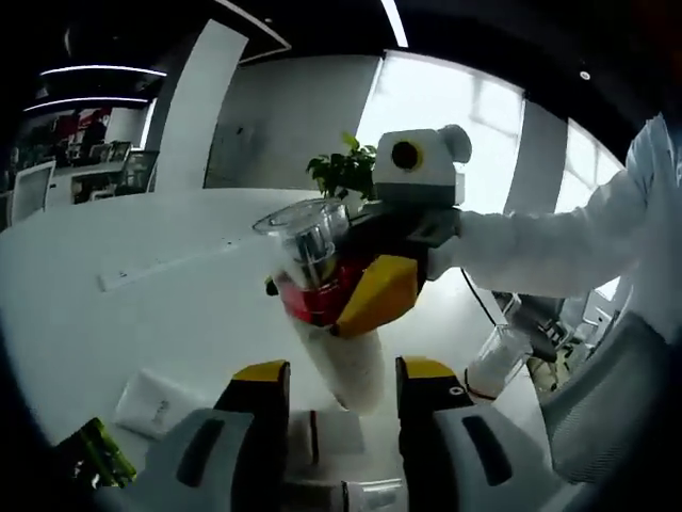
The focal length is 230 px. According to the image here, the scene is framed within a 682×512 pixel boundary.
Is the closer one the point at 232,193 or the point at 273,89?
the point at 232,193

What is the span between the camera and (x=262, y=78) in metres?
2.472

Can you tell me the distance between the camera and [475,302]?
46.6 centimetres

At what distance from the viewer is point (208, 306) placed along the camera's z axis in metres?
0.230

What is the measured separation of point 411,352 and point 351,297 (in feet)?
0.661

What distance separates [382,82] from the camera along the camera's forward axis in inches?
81.77

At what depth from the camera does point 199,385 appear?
0.445 ft

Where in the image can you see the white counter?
(128,267)

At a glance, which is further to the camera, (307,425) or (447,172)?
(447,172)

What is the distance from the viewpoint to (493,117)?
5.685 ft

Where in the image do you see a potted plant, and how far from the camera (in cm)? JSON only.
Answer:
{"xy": [343, 171], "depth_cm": 85.7}

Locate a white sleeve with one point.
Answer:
[554,248]

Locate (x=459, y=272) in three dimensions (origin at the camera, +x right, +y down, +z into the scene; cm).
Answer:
(37.7, 5.4, 67.2)

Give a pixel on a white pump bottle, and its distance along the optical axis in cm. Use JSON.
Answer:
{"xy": [339, 344], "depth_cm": 11.1}

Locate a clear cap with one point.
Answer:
(304,226)

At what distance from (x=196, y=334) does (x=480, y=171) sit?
8.422 feet

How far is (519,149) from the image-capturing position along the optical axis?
66.41 inches

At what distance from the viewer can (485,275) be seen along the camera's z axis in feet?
0.715

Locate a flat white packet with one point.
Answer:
(158,403)

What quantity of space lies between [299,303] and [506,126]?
110.93 inches

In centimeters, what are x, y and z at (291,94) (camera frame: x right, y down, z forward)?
(-72.2, -217.6, 240.2)

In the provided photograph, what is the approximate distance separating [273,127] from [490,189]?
2779mm

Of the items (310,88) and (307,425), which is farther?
(310,88)
